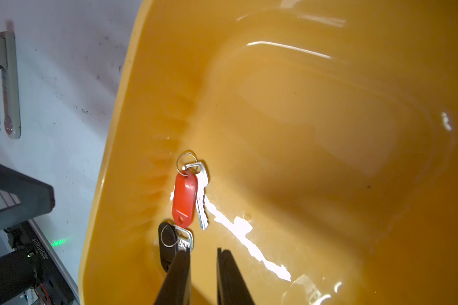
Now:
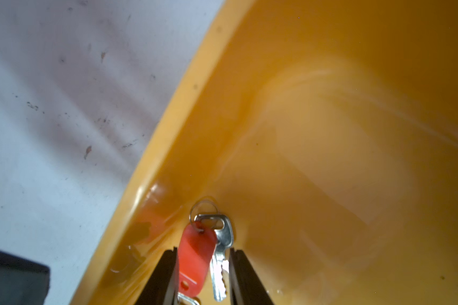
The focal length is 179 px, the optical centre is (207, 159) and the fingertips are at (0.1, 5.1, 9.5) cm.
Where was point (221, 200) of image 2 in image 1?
[197, 150]
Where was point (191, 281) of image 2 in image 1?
[184, 215]
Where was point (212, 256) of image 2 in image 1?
[196, 195]
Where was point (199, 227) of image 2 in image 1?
[184, 173]
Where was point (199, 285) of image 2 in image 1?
[189, 217]
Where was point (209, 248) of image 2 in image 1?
[193, 189]
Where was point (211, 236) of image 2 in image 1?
[194, 179]
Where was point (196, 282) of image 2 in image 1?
[187, 216]
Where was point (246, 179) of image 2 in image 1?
[211, 132]
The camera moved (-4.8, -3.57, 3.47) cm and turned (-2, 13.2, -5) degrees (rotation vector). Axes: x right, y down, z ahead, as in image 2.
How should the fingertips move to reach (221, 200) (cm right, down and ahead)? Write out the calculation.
Match in image 1: (197, 150)
Lens distortion: small
Without the rotation = (197, 150) rotated by (2, -13.2, 5) degrees = (155, 140)
Shift in x = 155 - 221 = -66 px
Pixels from centre = 155 - 207 = -52 px
Depth = (focal length · move right - pixels from centre · move ahead) / shift = (179 · (-4.8) - (-52) · 3.47) / (-66) = (-859.2 - (-180.44)) / (-66) = -678.76 / (-66) = 10.3 cm
Right of the camera ≈ 0.8 cm
Down from the camera ≈ 2.2 cm
Offset = (right, down, depth) - fingertips = (0.8, 2.2, 10.3) - (0.1, 5.1, 9.5) = (0.7, -2.9, 0.8) cm
Between the fingers? no
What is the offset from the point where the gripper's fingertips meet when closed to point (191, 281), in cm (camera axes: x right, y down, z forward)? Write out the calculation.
Match in image 1: (184, 215)
Lens distortion: small
Without the rotation = (184, 215) rotated by (2, -13.2, 5) degrees = (136, 207)
Shift in y = 207 - 281 = -74 px
Pixels from centre = 207 - 159 = 48 px
Depth = (focal length · move down - pixels from centre · move ahead) / shift = (179 · (-3.57) - 48 · 3.47) / (-74) = (-639.03 - 166.56) / (-74) = -805.59 / (-74) = 10.9 cm
Right of the camera ≈ -1.0 cm
Down from the camera ≈ 6.9 cm
Offset = (right, down, depth) - fingertips = (-1.0, 6.9, 10.9) - (0.1, 5.1, 9.5) = (-1.1, 1.8, 1.4) cm
Between the fingers? no
